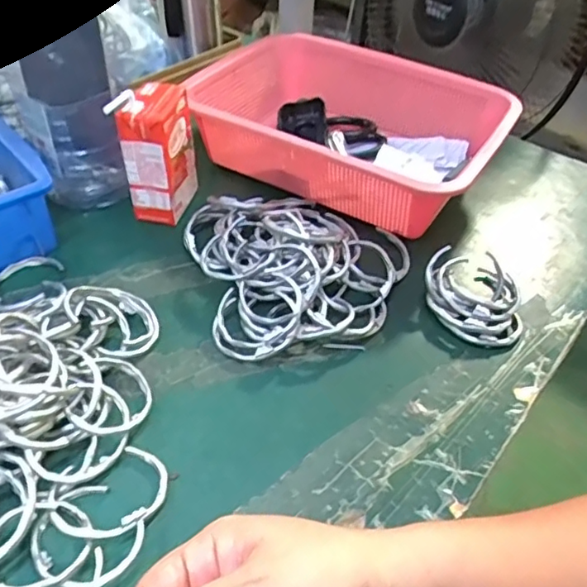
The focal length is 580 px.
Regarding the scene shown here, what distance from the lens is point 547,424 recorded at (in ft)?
4.129

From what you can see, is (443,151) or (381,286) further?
(443,151)

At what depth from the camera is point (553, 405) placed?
4.186 ft

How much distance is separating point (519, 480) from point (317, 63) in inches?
37.65

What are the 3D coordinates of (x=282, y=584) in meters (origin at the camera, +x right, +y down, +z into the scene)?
(-0.004, 0.108, 0.213)

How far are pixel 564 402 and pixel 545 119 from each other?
0.779 metres

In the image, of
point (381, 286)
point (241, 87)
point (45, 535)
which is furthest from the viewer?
point (241, 87)

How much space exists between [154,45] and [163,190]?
0.281 m

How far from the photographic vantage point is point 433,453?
0.379m

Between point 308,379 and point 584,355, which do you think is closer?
point 308,379

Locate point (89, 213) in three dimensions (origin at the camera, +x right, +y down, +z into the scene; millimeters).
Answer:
(-196, -77, 554)

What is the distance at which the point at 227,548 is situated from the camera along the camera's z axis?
23.9cm

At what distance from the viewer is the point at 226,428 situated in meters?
0.388

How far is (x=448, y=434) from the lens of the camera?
0.391 m

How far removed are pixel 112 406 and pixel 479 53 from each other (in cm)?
63.4

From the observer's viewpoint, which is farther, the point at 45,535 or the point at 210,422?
the point at 210,422

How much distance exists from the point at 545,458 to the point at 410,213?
3.109 feet

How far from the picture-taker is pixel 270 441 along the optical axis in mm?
382

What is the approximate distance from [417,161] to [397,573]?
426 millimetres

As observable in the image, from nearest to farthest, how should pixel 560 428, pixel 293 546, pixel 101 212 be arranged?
pixel 293 546 < pixel 101 212 < pixel 560 428

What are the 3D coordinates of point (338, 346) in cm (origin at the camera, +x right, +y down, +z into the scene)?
(3.4, 4.1, 43.9)

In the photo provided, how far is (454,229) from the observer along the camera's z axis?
21.57 inches

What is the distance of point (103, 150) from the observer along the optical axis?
54.4 cm
